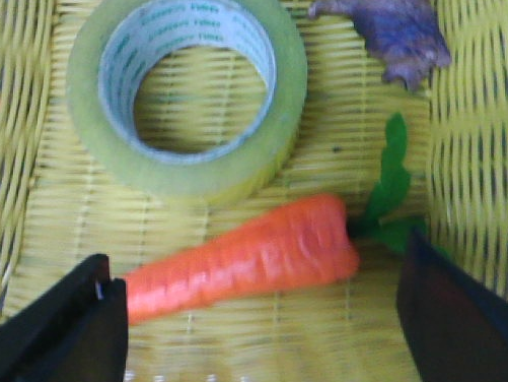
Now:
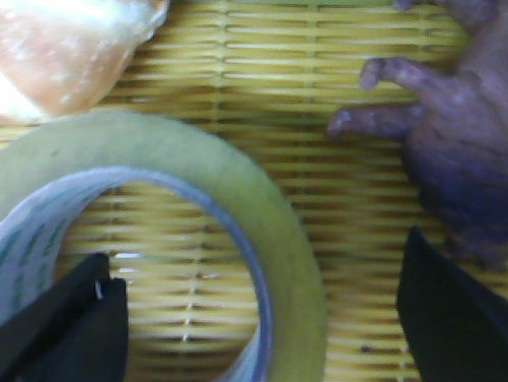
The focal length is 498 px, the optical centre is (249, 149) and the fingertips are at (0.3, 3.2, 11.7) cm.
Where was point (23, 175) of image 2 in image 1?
out of view
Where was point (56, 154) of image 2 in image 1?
out of view
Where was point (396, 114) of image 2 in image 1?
out of view
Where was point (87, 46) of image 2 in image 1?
out of view
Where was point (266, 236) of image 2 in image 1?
[272, 22]
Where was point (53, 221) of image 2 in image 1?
[140, 55]
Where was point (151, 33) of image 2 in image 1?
out of view
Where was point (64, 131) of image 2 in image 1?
out of view
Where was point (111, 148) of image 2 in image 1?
out of view
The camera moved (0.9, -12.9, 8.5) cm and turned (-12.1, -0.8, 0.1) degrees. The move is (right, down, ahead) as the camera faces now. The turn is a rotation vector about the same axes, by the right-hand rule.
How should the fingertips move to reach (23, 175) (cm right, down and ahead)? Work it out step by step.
Same point in image 1: out of view, so can't triangulate
Depth by eye ≈ 13.5 cm
Right of the camera = (x − centre x) × depth / focal length = (23 − 249) × 13.5 / 498 = -6.1 cm
Down from the camera = (y − centre y) × depth / focal length = (175 − 149) × 13.5 / 498 = 0.7 cm
From the fingertips = (right, down, depth) − fingertips = (-6.1, 0.7, 13.5) − (0.3, 3.2, 11.7) = (-6.4, -2.5, 1.8) cm
If I closed now, would that point be between the fingertips? no
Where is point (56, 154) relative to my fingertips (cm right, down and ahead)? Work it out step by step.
Same point in image 1: out of view, so can't triangulate
Depth by eye ≈ 13.5 cm
Right of the camera = (x − centre x) × depth / focal length = (56 − 249) × 13.5 / 498 = -5.2 cm
Down from the camera = (y − centre y) × depth / focal length = (154 − 149) × 13.5 / 498 = 0.1 cm
From the fingertips = (right, down, depth) − fingertips = (-5.2, 0.1, 13.5) − (0.3, 3.2, 11.7) = (-5.5, -3.1, 1.8) cm
If I closed now, would that point be between the fingertips? no
